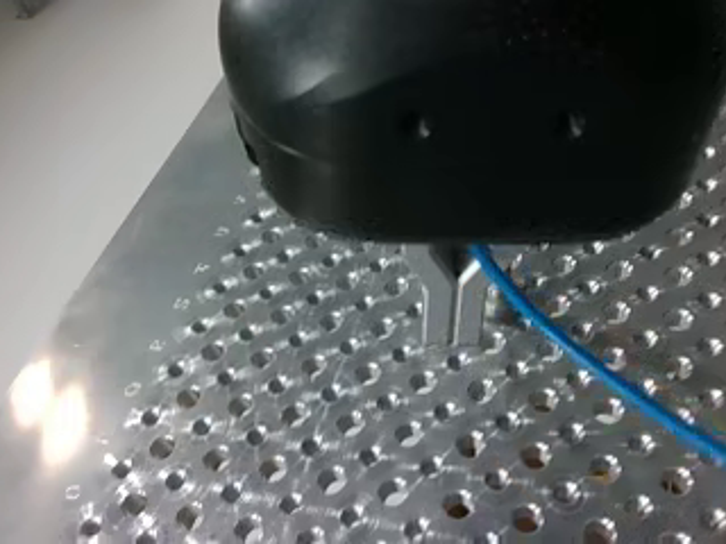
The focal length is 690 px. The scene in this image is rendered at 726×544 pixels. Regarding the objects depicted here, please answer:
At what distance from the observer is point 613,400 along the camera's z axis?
0.21m

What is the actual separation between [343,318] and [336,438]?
0.05 m

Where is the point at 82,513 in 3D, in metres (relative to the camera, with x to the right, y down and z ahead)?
(-0.089, 0.077, 0.224)

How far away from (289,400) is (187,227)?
0.11m

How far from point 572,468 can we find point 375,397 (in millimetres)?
68

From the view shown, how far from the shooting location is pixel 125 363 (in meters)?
0.26

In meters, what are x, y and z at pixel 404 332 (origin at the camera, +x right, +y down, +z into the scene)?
(0.015, 0.022, 0.248)

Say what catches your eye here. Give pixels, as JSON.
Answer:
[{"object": "blue cable", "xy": [640, 397]}]

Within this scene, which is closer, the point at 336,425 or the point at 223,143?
the point at 336,425

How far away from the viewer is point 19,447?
0.24 meters

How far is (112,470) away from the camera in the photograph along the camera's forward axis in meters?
0.23

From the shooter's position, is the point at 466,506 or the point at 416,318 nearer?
the point at 466,506

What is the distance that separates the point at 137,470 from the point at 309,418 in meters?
0.06

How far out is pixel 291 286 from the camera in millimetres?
272

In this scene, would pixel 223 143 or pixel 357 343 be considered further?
pixel 223 143

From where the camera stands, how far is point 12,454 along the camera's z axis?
0.24 meters

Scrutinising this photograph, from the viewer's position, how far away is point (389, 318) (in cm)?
25.4

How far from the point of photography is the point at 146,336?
26.9 cm
